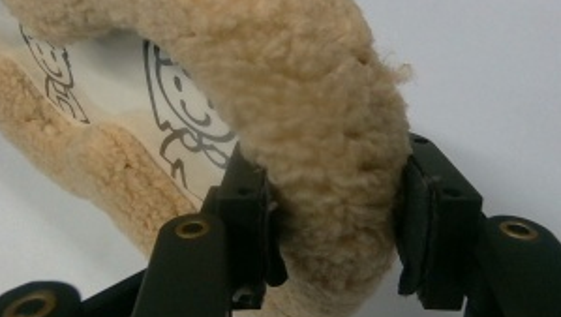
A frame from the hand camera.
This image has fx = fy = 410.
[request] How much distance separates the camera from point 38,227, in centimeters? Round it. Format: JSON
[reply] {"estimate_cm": 19}
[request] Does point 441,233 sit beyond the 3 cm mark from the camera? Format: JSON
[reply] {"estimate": true}
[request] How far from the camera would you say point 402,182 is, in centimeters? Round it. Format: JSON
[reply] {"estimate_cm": 9}
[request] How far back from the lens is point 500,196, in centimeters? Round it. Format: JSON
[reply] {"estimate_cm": 16}
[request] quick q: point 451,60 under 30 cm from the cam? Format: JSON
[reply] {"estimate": true}
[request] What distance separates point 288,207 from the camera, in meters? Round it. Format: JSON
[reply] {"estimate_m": 0.09}
